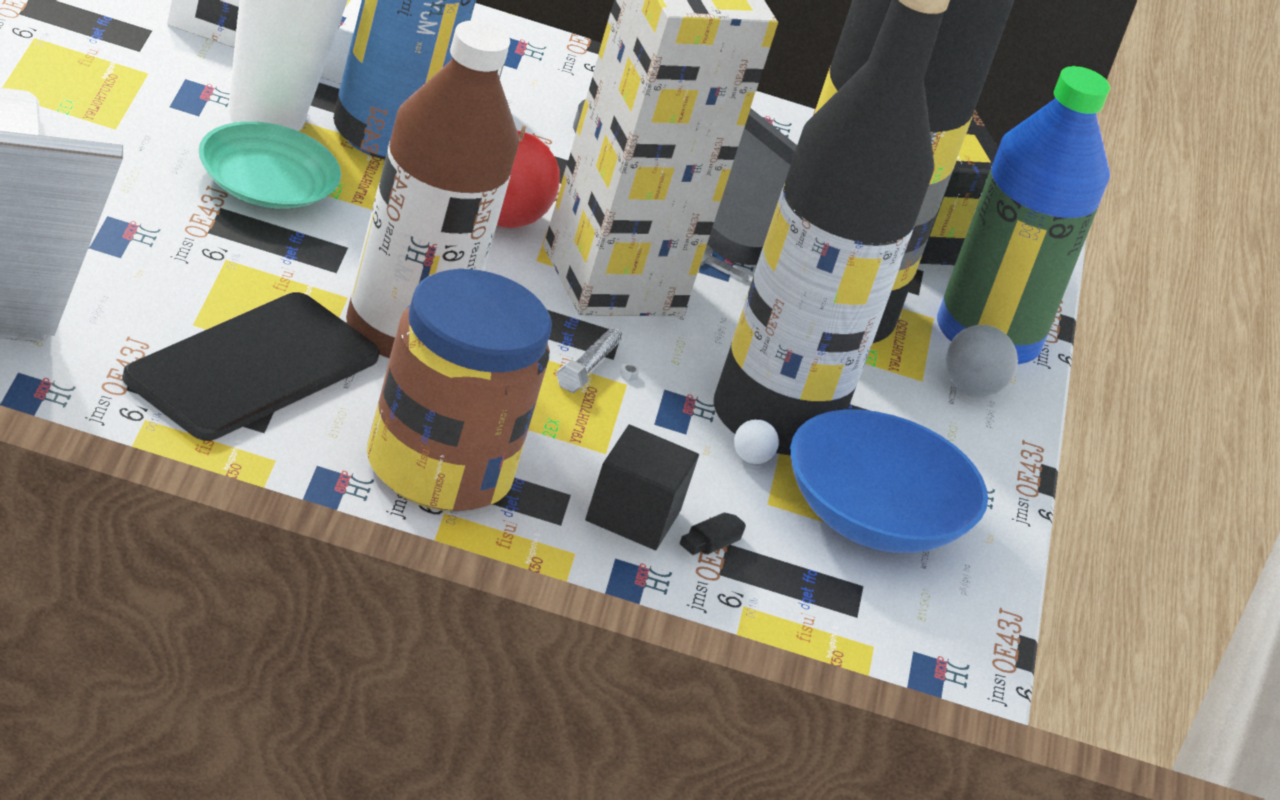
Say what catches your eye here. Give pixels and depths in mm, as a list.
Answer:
- plug (713, 534): 1955 mm
- bottle (437, 183): 1961 mm

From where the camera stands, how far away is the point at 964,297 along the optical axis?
7.135 feet

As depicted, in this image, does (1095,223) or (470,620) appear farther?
(1095,223)

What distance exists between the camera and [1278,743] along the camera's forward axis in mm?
2303

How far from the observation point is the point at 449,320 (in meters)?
1.879

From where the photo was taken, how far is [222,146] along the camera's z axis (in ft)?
7.032

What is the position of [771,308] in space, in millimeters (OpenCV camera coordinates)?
(73, -51, 2008)

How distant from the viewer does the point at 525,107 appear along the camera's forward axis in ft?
7.496

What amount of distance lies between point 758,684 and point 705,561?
0.648m

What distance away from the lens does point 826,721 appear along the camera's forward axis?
1310 millimetres

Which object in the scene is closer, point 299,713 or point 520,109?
point 299,713

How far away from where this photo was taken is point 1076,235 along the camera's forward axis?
2140 millimetres

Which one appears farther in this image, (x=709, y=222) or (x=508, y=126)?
(x=709, y=222)

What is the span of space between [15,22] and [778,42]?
0.640 meters

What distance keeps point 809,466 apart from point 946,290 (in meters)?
0.223

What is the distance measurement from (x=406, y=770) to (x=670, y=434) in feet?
2.306

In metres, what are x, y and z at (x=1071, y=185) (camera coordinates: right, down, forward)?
(0.253, -0.126, 2.114)

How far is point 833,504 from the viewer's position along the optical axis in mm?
2019
